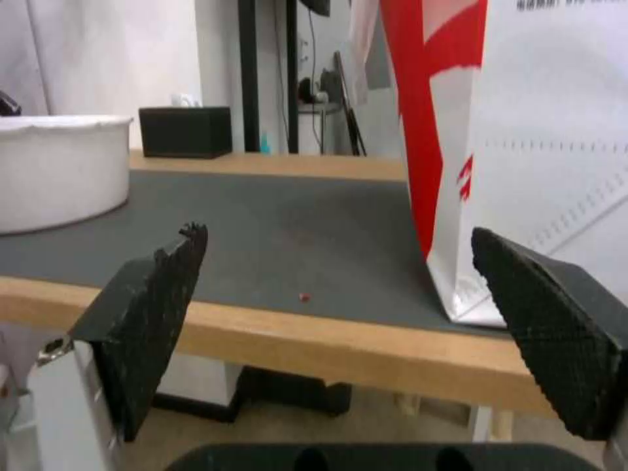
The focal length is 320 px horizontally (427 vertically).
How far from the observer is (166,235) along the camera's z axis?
401 millimetres

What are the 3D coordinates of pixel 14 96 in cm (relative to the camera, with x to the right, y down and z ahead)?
(-94.9, -32.5, 100.3)

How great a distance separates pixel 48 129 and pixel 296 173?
0.41 meters

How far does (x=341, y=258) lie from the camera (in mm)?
347

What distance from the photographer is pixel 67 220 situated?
0.41 meters

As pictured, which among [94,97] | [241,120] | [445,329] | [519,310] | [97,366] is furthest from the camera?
[241,120]

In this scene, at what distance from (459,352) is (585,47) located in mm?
164

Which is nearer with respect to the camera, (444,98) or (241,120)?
(444,98)

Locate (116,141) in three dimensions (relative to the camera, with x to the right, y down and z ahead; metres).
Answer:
(-0.273, -0.095, 0.435)

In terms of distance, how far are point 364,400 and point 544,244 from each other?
1.17m

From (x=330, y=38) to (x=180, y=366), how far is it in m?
2.51

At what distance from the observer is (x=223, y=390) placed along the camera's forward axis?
1.18 meters

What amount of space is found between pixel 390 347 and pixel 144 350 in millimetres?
189

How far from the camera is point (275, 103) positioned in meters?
1.49

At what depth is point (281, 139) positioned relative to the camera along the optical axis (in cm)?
159.1

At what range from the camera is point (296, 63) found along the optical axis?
1.53m

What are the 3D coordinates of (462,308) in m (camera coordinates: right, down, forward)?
(0.114, 0.043, 0.245)

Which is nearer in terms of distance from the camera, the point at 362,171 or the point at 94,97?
the point at 362,171

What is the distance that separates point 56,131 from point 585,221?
0.51m

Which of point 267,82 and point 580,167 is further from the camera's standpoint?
point 267,82

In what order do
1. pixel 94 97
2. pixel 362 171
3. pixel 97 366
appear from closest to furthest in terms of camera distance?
pixel 97 366 → pixel 362 171 → pixel 94 97

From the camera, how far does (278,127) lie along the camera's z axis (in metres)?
1.54

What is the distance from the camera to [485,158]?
0.22 meters
